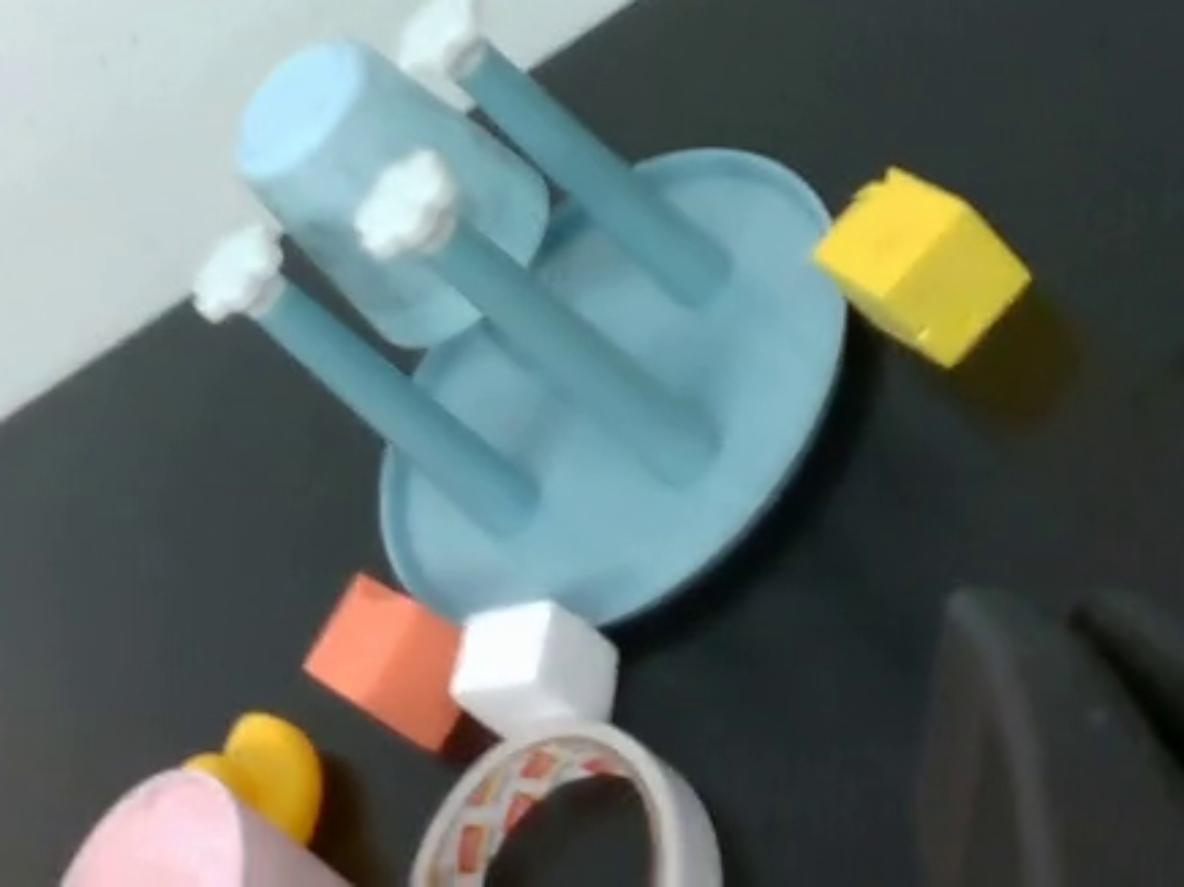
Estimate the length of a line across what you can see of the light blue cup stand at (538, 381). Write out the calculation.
Physical size ≈ 15.5 cm
Edges: (393, 559), (729, 149)
Size in the image = √((729 - 393)² + (559 - 149)²) = 530 px
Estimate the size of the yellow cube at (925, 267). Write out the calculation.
Physical size ≈ 4.3 cm
Edges: (853, 203), (989, 325)
Size in the image = √((989 - 853)² + (325 - 203)²) = 183 px
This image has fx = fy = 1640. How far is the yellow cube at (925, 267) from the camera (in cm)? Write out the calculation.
Depth = focal length · physical size / size in the image = 1640 · 4.3 / 183 = 38.5 cm
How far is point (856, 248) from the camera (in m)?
0.398
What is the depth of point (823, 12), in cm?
50.0
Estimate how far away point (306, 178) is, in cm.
42.9
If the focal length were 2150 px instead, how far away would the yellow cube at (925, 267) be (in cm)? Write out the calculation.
Depth = focal length · physical size / size in the image = 2150 · 4.3 / 183 = 50.5 cm
